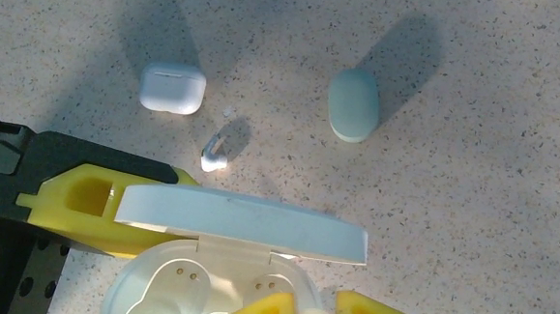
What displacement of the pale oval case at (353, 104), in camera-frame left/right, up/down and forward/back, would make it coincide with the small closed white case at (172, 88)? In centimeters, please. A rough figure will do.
Left: 16 cm; up: 2 cm; forward: 3 cm.

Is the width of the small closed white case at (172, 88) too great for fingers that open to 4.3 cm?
Yes.

